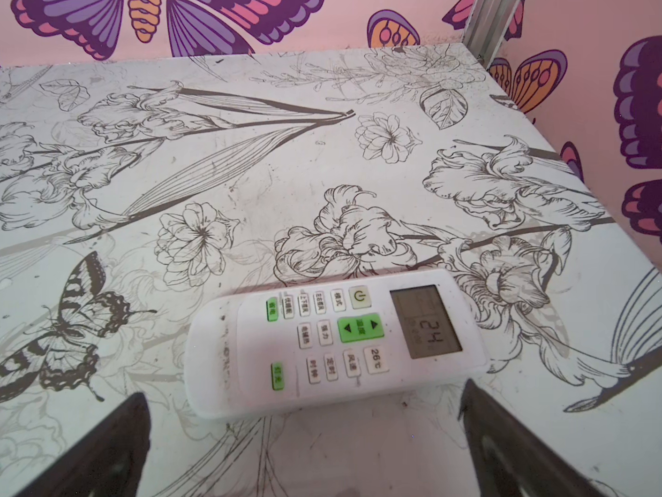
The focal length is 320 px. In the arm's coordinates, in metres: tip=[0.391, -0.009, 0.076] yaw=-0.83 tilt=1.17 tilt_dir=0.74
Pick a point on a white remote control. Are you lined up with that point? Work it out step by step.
White remote control: pixel (299, 346)
Spot straight below the gripper: (302, 447)
Gap right in the image ≈ -0.002 m
Gap up in the image ≈ 0.037 m
Image right, in the arm's axes = (cos(yaw), sin(yaw)) = (cos(-0.83), sin(-0.83)) = (0.675, -0.738)
Image up, in the arm's axes = (-sin(yaw), cos(yaw)) = (0.738, 0.675)
Move = gap right × image right + gap up × image up = -0.002 × (0.675, -0.738) + 0.037 × (0.738, 0.675) = (0.026, 0.026) m
New position = tip + move = (0.391, -0.009) + (0.026, 0.026) = (0.417, 0.017) m
Distance to move = √(0.026² + 0.026²) = 0.037 m
Lined up (within 0.02 m)? 0.037 ≥ 0.02, so no
